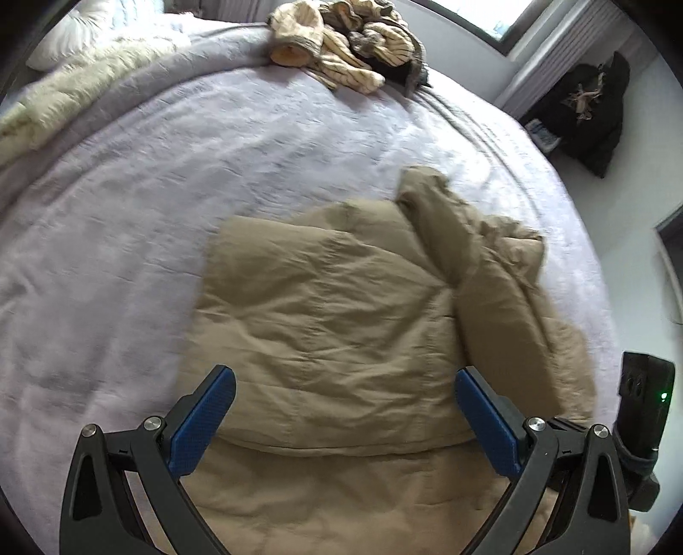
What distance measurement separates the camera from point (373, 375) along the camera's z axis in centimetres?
17.8

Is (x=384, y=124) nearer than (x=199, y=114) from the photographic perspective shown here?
No

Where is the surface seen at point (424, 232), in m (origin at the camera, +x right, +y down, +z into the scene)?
(0.079, -0.058, 0.246)

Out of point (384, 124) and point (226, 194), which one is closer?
point (226, 194)

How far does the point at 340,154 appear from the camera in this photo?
32.9 cm

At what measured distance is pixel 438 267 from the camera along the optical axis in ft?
0.825

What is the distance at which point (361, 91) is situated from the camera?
435mm

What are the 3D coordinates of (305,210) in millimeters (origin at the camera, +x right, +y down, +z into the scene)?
(-41, -87, 272)

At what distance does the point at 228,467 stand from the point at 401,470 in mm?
126

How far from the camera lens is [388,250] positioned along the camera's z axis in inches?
8.87

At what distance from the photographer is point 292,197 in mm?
273

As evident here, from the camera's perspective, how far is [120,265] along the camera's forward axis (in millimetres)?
184

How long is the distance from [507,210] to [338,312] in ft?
1.452

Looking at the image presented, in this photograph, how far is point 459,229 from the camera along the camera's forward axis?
24.2cm

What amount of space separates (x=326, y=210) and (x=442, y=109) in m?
0.606

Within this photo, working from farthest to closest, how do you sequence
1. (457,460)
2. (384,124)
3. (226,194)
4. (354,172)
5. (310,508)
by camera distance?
(384,124) > (354,172) > (226,194) > (457,460) > (310,508)

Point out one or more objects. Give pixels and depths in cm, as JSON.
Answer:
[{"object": "lavender bedspread", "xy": [127, 214], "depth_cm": 20.4}]

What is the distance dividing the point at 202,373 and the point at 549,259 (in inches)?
24.05
